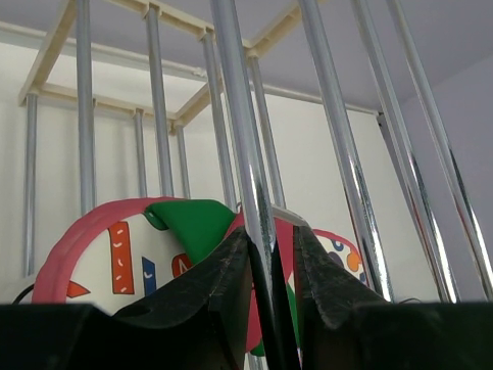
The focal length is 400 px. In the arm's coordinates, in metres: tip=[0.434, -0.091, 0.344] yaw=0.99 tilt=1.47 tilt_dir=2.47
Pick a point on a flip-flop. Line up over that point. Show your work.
Flip-flop: at (111, 253)
Going straight down, the gripper lands at: (46, 347)
Error right in the image: about -0.025 m (as if seen from straight overhead; perspective puts the point's pixel right of the landing spot)
Error up in the image: about 0.017 m
Image right, in the arm's axes = (cos(yaw), sin(yaw)) = (cos(0.99), sin(0.99)) = (0.549, 0.836)
Image up, in the arm's axes = (-sin(yaw), cos(yaw)) = (-0.836, 0.549)
Move = error right * image right + error up * image up = -0.025 * (0.549, 0.836) + 0.017 * (-0.836, 0.549) = (-0.028, -0.012) m
New position = tip + move = (0.434, -0.091) + (-0.028, -0.012) = (0.406, -0.103) m
Distance to move = sqrt((-0.028)^2 + (-0.012)^2) = 0.030 m
Lined up before moving (within 0.02 m)? 0.030 >= 0.02, so no
